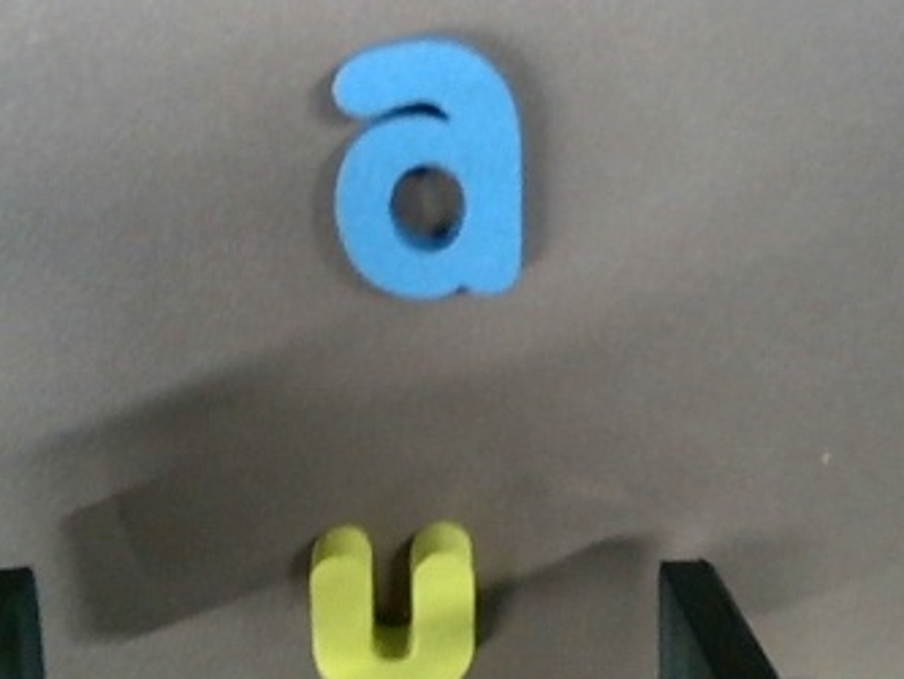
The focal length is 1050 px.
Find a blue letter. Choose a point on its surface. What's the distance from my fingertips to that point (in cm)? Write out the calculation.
Where the fingertips would meet: at (352, 579), depth ~ 16.4 cm
Blue letter: at (435, 99), depth ~ 13.1 cm
Forward = object depth - fingertip depth = 13.1 - 16.4 = -3.3 cm
Right of the fingertips ~ 1.3 cm
Down from the fingertips ~ -7.2 cm
Total distance = sqrt(forward**2 + right**2 + down**2) = sqrt((-3.3)**2 + 1.3**2 + (-7.2)**2) = 8.0 cm
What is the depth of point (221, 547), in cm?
15.4
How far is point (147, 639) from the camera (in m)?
0.157
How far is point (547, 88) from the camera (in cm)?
13.9
